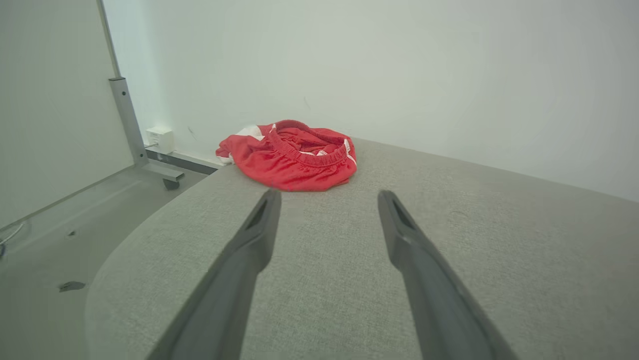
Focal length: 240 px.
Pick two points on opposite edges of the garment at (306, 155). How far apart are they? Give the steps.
Real size: about 24.4 cm
Edge pixels: (217, 155), (355, 155)
Apparent size = 355 - 217 = 138 px
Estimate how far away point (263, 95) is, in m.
0.748
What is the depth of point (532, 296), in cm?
22.2
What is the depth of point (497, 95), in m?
0.572
